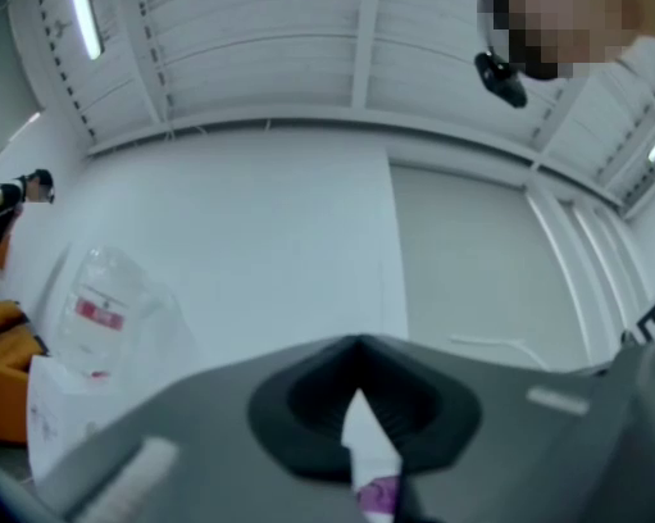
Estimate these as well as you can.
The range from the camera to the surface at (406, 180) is 50 inches.
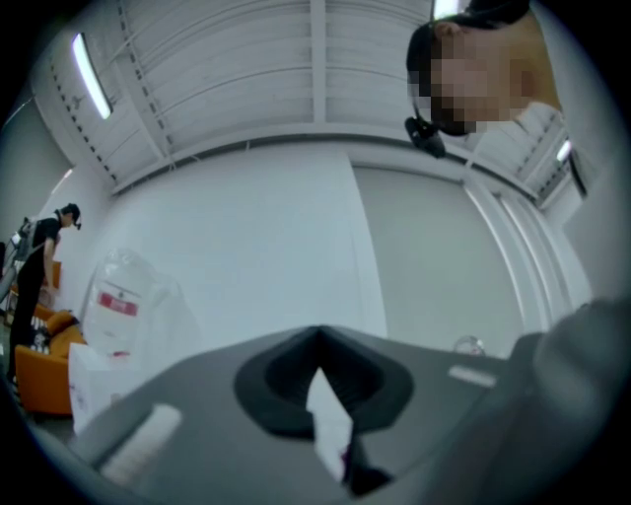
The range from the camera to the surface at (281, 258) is 25 inches.
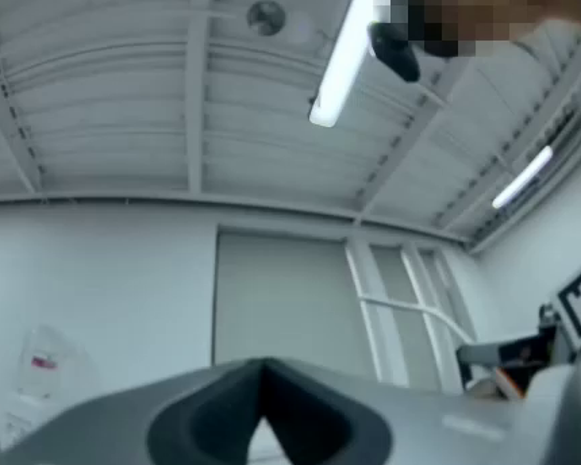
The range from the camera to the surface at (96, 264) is 48 inches.
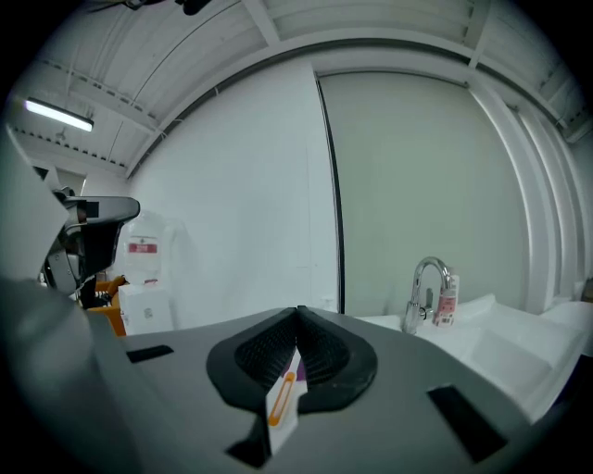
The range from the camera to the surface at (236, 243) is 24 inches.
